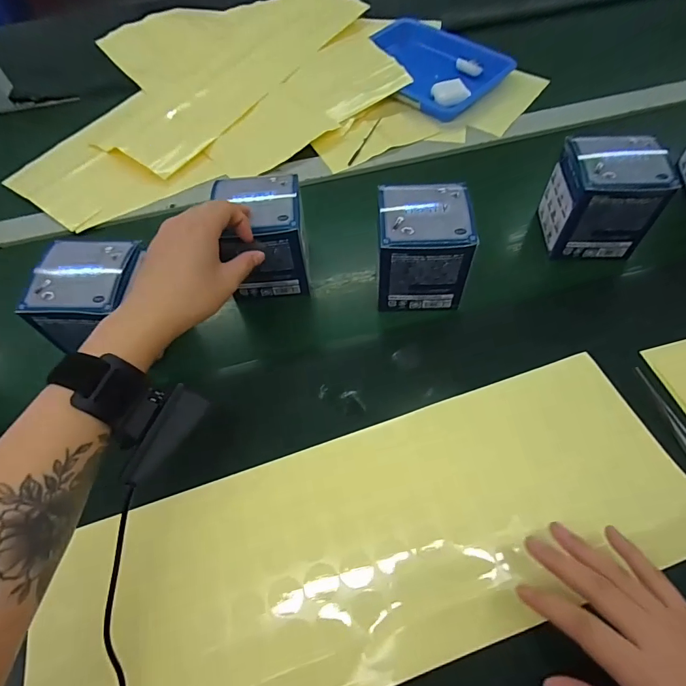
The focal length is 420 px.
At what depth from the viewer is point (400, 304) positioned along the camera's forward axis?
41.7 centimetres

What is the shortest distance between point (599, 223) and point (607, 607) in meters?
0.33

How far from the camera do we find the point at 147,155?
1.815ft

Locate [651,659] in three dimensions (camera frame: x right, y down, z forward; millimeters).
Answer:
(158, 162, 213)

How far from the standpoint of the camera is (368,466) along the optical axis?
0.34 m

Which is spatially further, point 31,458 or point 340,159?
point 340,159

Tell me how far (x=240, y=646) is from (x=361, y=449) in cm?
16.0

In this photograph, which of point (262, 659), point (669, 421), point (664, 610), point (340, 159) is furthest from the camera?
point (340, 159)

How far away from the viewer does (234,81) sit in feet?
2.08

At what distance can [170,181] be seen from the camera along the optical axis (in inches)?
21.42

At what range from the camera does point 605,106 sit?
1.937 ft

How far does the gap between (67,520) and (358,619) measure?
19.7 cm

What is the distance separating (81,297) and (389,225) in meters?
0.26

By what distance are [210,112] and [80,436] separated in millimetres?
536

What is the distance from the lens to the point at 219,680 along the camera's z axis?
273mm

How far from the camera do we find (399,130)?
568mm

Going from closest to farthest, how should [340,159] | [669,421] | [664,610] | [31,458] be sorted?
[31,458]
[664,610]
[669,421]
[340,159]

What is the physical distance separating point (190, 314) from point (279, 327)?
0.588 feet

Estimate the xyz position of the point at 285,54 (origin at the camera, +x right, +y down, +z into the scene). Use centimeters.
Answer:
(-9.5, -47.4, 68.3)

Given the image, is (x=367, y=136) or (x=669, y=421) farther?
(x=367, y=136)

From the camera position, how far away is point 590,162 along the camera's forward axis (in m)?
0.39

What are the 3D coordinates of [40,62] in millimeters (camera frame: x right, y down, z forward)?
(-492, -457, 677)

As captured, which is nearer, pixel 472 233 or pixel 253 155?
pixel 472 233
